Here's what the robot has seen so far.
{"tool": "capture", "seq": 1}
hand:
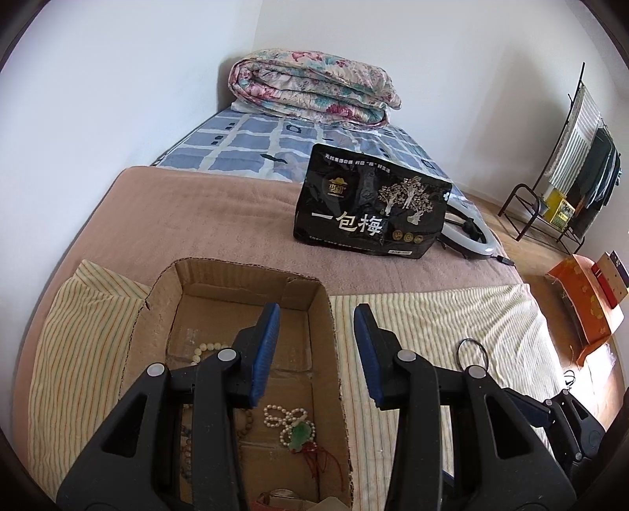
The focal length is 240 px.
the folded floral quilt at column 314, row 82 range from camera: 0.828 m.
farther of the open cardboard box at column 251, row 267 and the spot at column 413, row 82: The spot at column 413, row 82.
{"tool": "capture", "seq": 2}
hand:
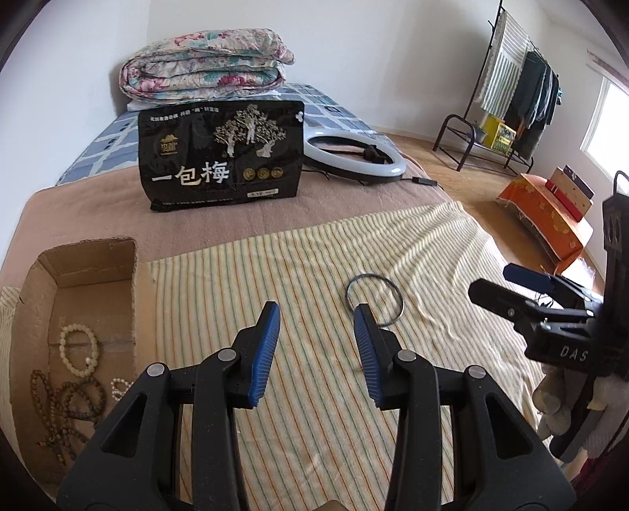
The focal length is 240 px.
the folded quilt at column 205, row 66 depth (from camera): 0.689 m.
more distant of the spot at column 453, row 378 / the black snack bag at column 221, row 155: The black snack bag at column 221, row 155.
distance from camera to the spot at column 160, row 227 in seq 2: 0.283 m.
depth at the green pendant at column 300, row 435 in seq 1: 0.173 m.
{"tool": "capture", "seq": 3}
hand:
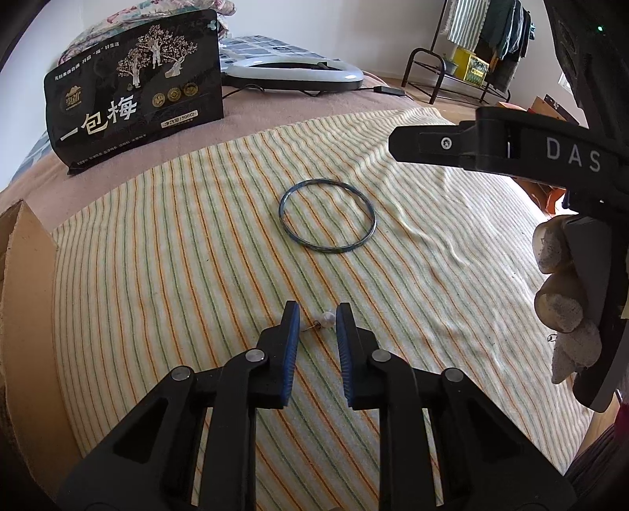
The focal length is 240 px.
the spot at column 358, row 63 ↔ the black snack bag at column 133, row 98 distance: 1.841 m.
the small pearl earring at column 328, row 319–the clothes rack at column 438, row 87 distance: 1.807 m.
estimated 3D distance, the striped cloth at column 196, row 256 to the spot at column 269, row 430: 0.111 m.
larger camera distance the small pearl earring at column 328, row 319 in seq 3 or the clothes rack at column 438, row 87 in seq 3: The clothes rack.
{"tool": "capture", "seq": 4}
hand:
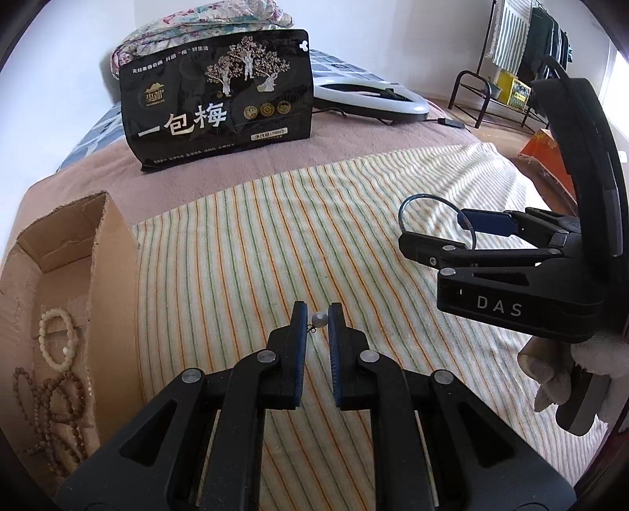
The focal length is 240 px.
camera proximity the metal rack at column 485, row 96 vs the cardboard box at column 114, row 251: The cardboard box.
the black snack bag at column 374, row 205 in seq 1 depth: 0.348 m.
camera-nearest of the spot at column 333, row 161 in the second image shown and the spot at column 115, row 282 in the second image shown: The spot at column 115, row 282 in the second image shown.
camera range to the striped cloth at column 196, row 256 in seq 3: 0.142 m.
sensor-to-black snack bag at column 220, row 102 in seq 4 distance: 0.227 m.
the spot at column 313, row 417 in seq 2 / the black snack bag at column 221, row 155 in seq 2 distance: 0.321 m.
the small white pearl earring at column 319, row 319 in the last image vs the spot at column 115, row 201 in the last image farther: The spot at column 115, row 201 in the last image.
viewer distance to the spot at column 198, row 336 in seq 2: 0.198 m.
